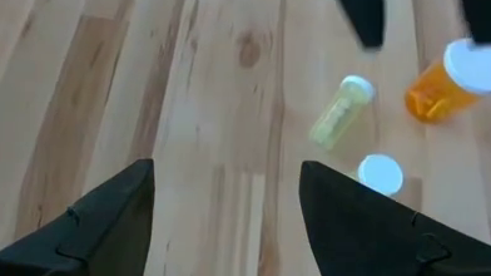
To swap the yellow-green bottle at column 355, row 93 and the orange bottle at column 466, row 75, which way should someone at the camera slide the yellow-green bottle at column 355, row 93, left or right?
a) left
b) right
b)
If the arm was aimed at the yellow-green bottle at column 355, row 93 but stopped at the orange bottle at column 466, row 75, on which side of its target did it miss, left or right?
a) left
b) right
b)
